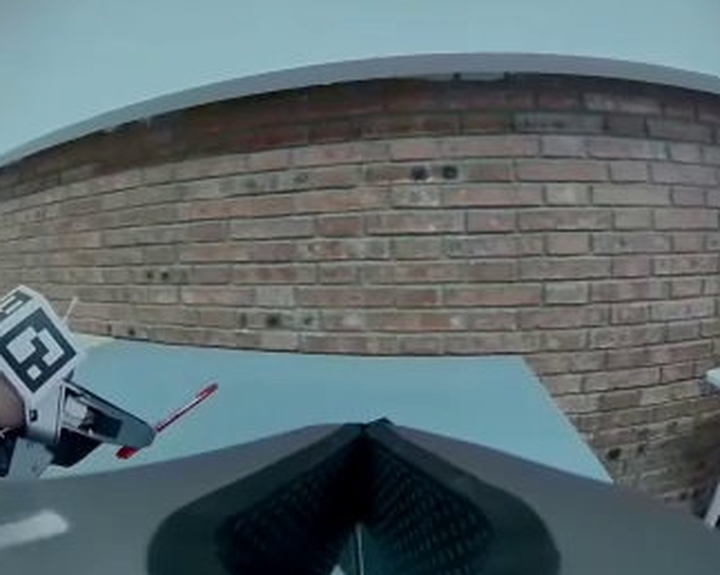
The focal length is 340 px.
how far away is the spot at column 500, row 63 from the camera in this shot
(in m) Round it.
0.57 m

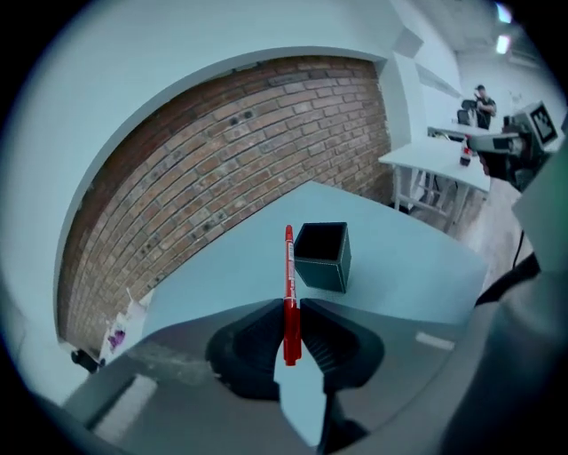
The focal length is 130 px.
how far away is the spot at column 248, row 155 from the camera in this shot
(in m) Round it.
0.54 m

